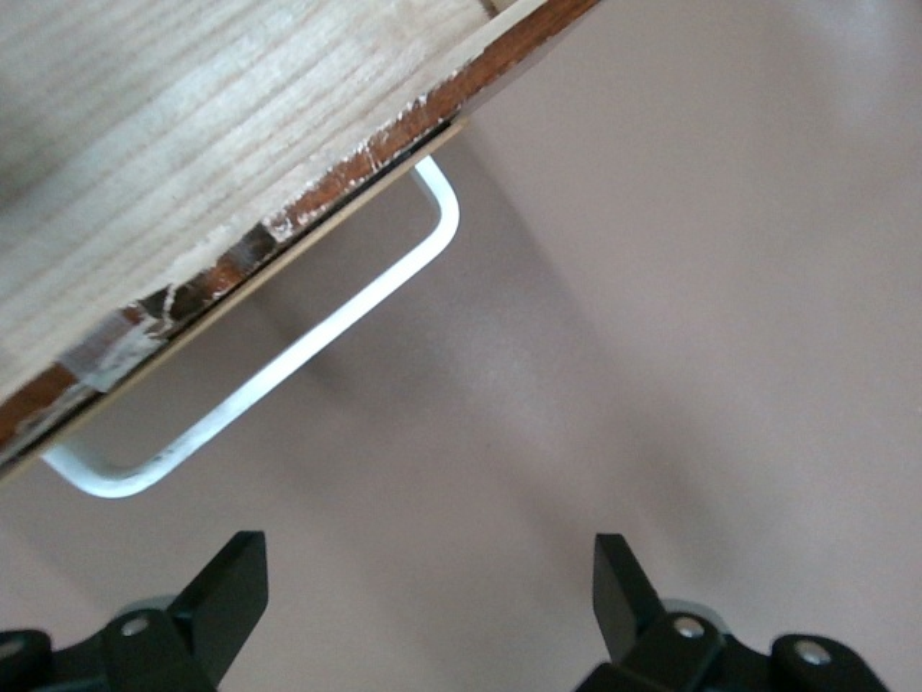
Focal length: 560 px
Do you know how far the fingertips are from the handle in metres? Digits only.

0.129

